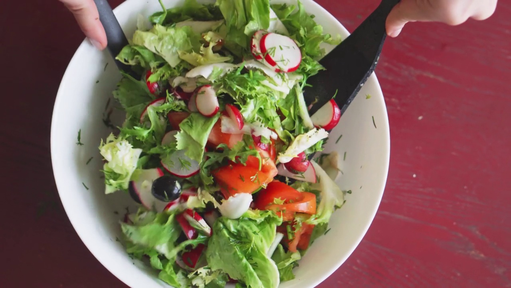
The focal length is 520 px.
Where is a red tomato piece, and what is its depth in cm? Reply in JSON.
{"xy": [297, 205], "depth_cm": 40.1}
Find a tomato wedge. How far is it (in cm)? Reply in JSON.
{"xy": [245, 176], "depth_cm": 39.0}
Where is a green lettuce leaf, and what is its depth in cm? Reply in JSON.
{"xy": [159, 235], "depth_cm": 38.5}
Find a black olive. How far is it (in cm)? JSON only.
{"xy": [166, 189], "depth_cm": 37.7}
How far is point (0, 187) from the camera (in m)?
0.43
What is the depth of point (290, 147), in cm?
40.5
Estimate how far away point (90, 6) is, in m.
0.36
